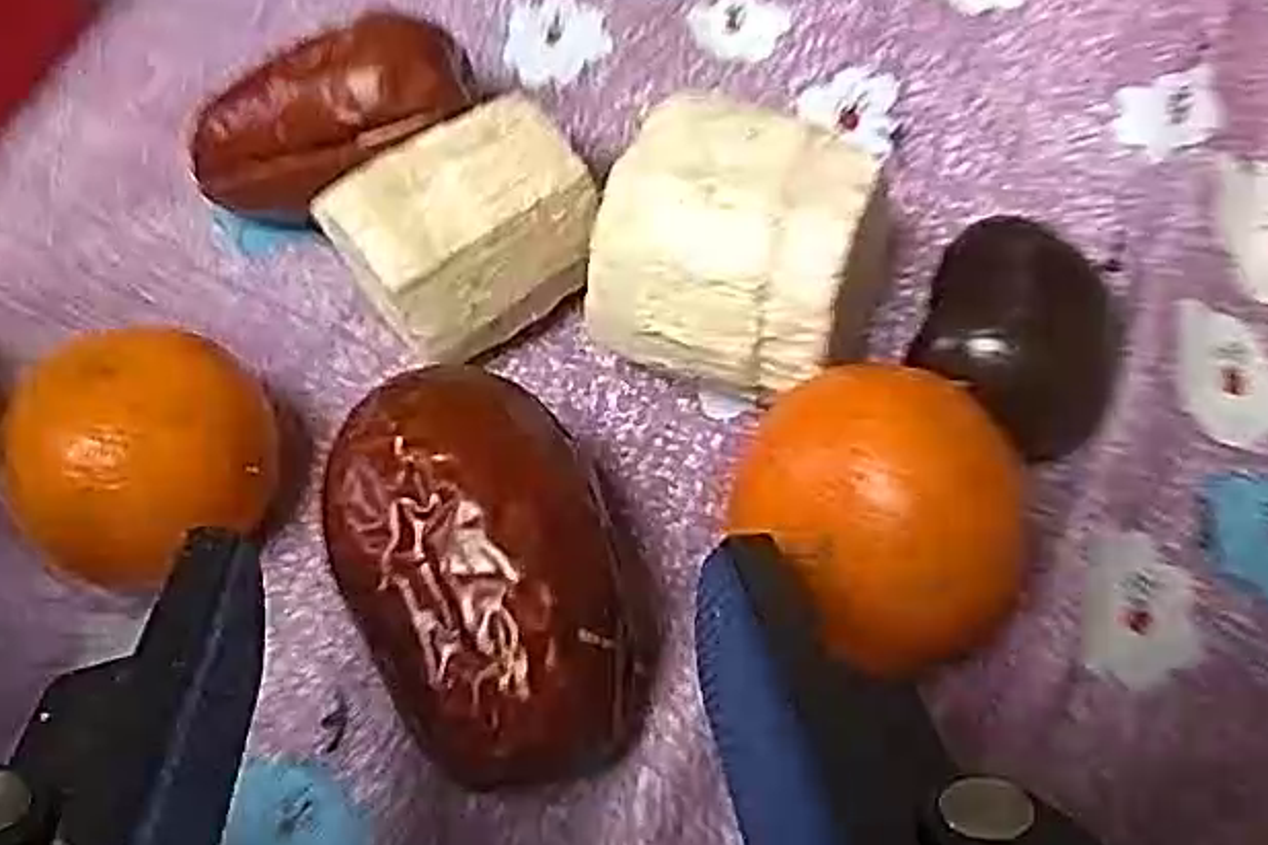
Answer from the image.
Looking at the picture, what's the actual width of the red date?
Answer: ~0.03 m
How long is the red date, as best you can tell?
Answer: ~0.05 m
